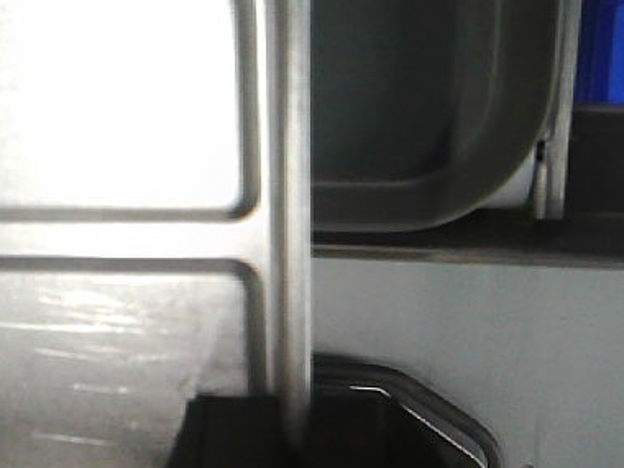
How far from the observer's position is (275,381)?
125mm

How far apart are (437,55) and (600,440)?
30.06 inches

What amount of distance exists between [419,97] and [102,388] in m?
0.137

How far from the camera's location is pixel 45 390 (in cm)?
13.2

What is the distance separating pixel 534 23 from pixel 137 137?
0.134 metres

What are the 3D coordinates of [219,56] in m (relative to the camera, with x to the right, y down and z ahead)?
(-0.013, -0.025, 0.114)

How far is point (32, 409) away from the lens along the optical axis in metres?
0.133

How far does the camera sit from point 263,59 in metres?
0.114

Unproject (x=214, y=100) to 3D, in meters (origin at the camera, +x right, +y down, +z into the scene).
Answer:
(-0.014, -0.019, 0.116)

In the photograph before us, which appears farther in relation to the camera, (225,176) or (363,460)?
(225,176)

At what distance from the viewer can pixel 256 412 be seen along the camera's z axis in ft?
0.352

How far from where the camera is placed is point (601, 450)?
2.906 feet

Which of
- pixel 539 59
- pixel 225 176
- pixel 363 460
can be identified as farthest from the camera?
pixel 539 59

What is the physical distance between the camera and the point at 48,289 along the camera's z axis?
4.99 inches

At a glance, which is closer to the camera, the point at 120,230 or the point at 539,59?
the point at 120,230

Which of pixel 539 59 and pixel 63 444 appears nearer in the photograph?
pixel 63 444

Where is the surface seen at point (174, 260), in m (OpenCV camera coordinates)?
(-0.021, 0.004, 0.124)

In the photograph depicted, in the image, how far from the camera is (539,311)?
927mm

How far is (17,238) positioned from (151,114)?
30mm

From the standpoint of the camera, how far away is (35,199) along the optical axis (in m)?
0.122

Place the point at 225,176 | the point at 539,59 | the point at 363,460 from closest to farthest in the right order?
the point at 363,460
the point at 225,176
the point at 539,59

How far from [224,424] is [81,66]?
5.5cm
